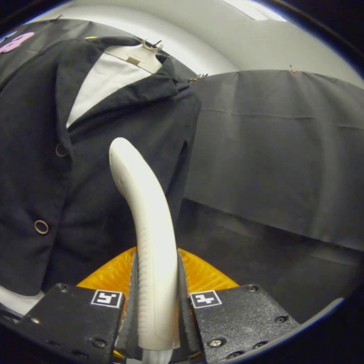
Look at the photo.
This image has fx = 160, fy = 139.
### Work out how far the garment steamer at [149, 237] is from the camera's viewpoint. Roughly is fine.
Somewhere near 11cm.

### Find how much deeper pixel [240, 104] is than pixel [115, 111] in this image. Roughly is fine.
31cm, approximately.

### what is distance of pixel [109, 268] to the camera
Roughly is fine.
Close to 9cm.

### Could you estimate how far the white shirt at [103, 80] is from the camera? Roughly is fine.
Approximately 19cm.

